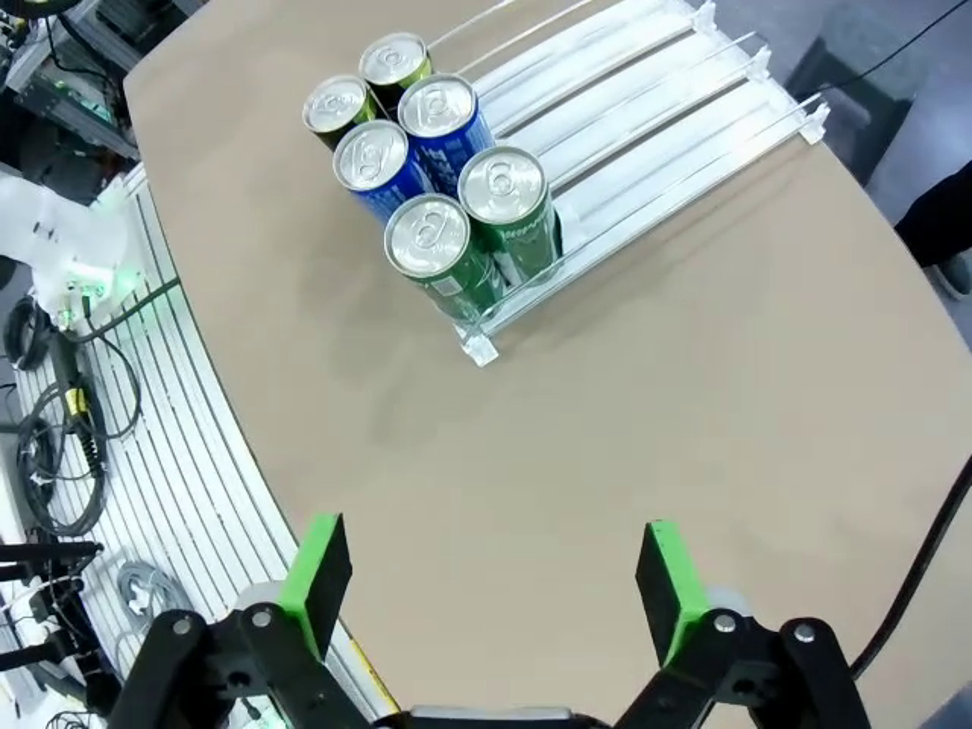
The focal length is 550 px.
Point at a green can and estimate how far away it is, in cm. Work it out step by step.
Position in the image: (430, 246)
Edge pixels: (418, 284), (473, 229)
Apparent size = √((473 - 418)² + (284 - 229)²) = 78 px
Real size ≈ 4.5 cm
Depth = focal length · real size / apparent size = 550 · 4.5 / 78 = 31.7 cm
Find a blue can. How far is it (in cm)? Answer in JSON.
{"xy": [441, 114], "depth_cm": 31.9}
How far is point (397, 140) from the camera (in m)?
0.321
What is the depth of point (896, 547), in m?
0.348
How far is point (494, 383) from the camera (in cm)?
43.6
